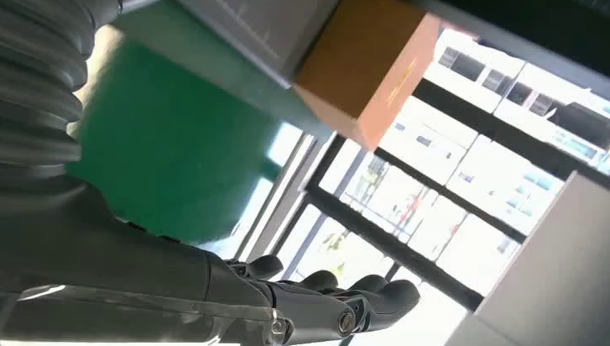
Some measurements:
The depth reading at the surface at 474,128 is 2.2 meters.
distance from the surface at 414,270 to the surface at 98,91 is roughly 2.2 meters
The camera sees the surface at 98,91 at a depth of 0.3 meters.
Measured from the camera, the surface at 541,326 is 1.8 meters away.
